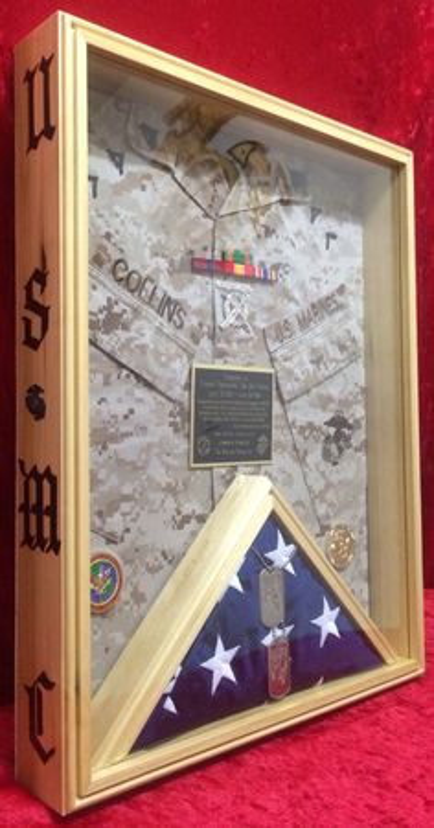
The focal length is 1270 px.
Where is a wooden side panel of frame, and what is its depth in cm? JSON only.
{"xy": [43, 416], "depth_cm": 98.6}
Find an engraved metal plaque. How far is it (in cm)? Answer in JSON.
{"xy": [230, 416], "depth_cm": 116.2}
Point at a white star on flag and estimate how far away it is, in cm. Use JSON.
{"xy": [221, 665], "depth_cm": 107.3}
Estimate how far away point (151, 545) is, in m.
1.096
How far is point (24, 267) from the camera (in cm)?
100.8
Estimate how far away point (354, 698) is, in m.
1.162
